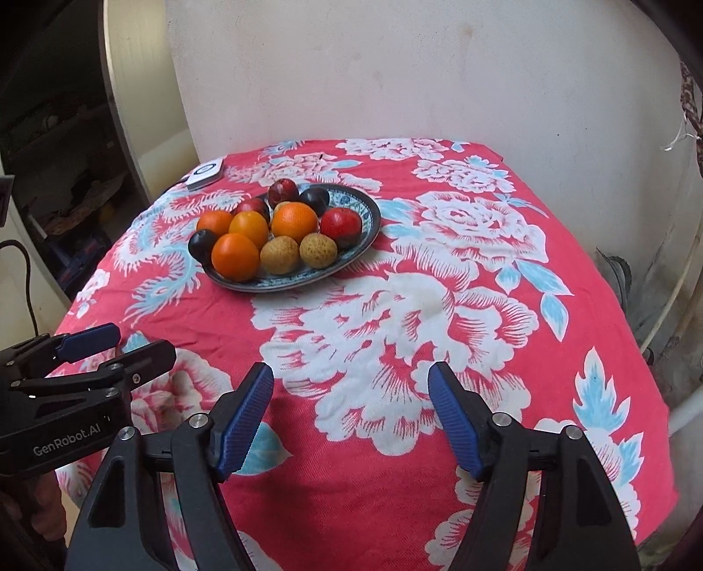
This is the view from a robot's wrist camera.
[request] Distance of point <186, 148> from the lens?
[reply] 127.8 cm
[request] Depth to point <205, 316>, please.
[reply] 16.5 cm
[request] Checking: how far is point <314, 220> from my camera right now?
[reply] 18.5 cm
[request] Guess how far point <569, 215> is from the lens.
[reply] 44.4 cm
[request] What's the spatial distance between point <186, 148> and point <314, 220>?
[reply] 172.8 cm
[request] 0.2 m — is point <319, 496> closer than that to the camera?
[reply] yep
